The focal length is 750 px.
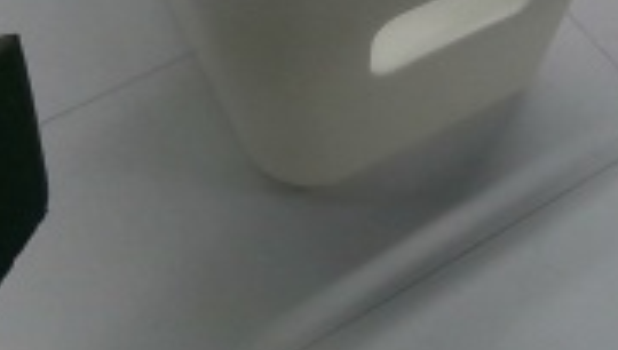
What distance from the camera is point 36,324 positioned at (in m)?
0.189

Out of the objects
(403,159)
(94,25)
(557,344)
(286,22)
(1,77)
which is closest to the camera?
(1,77)

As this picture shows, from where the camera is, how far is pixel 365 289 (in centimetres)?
18.6

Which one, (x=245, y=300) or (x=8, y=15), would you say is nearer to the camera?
(x=245, y=300)

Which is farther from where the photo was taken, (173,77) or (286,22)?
(173,77)

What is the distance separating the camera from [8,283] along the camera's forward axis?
0.194m

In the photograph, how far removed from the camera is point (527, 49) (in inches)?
7.07

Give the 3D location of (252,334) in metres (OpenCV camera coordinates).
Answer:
(-0.013, 0.038, 0.184)

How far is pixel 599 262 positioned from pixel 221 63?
107mm

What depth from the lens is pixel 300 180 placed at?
0.189 m

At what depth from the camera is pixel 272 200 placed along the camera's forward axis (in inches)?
7.83

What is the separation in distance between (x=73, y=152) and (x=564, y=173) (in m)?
0.134

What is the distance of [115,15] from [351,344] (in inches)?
4.86

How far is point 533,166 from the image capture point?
197mm

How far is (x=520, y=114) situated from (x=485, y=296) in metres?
0.053

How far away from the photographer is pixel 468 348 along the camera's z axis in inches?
7.02

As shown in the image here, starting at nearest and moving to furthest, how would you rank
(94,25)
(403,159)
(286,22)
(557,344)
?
(286,22) < (557,344) < (403,159) < (94,25)

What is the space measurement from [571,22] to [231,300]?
0.418 ft

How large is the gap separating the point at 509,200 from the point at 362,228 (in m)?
0.039

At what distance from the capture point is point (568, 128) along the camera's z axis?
0.201 metres

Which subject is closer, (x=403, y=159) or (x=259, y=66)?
(x=259, y=66)

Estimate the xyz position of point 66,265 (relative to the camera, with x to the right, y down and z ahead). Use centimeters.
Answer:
(-6.1, 2.3, 19.5)

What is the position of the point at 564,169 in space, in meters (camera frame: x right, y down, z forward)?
(0.069, -0.001, 0.196)
